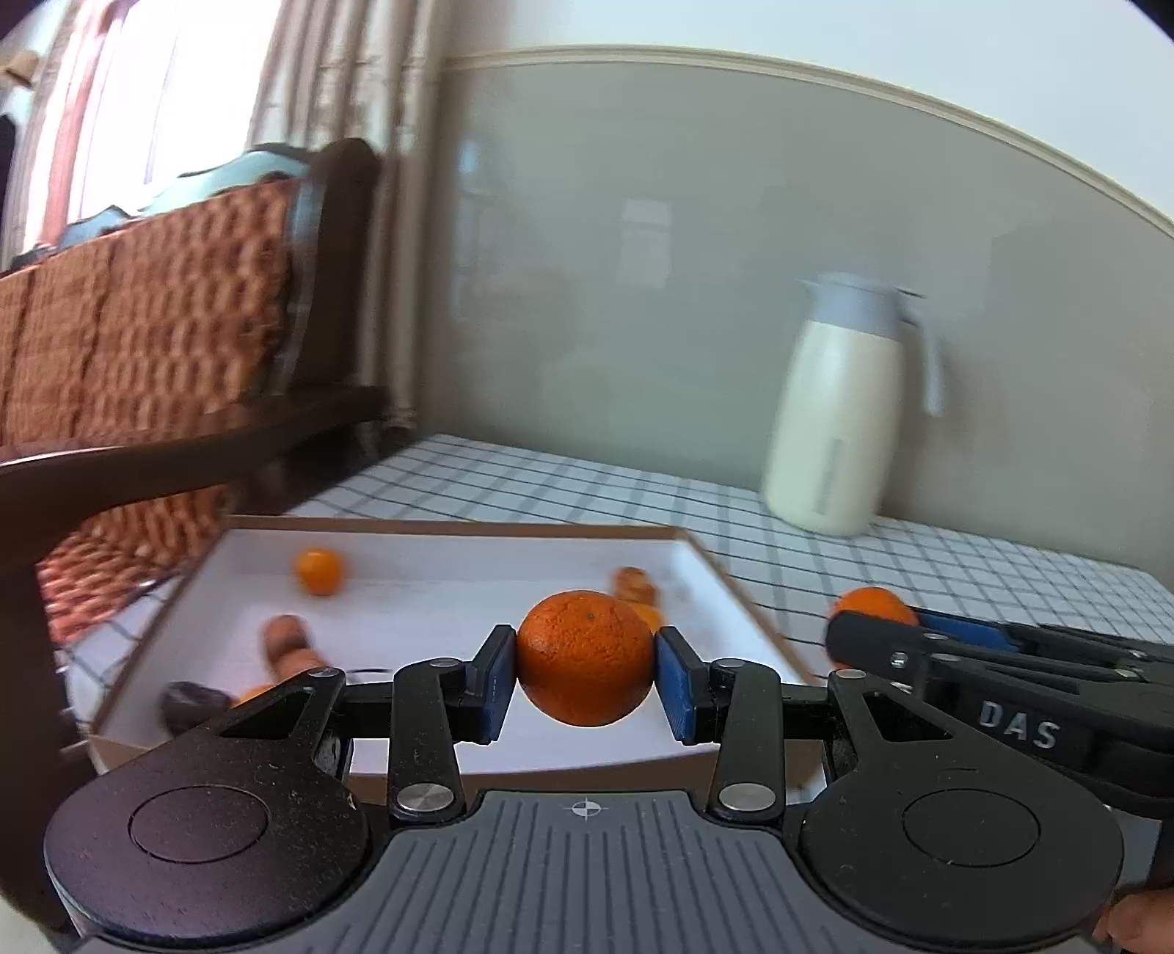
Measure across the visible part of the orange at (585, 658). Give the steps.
Actual span ≈ 3.5 cm
Edge pixels: (585, 591), (585, 726)
Apparent span = 726 - 591 = 135 px
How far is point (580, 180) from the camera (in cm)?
60.5
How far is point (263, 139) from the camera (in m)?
0.57
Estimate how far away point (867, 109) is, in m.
0.49
